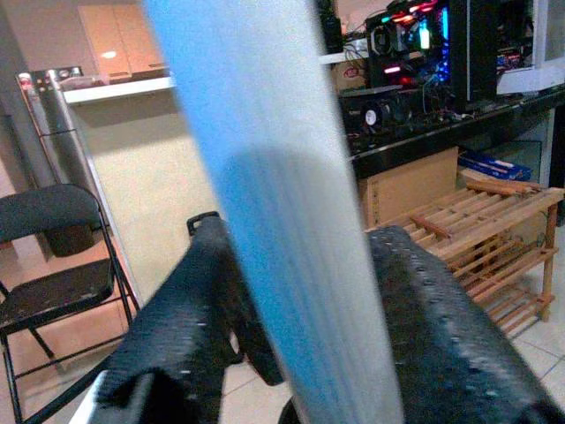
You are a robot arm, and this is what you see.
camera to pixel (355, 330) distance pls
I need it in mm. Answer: ~68 millimeters.
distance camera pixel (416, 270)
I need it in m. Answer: ~0.074 meters.
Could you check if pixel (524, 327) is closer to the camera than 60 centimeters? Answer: No.
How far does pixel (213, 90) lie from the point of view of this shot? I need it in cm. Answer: ~6.6 centimeters.
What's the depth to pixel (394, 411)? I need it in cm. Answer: ~7.4 centimeters.
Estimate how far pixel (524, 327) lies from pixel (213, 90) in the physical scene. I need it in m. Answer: ~1.428 meters.
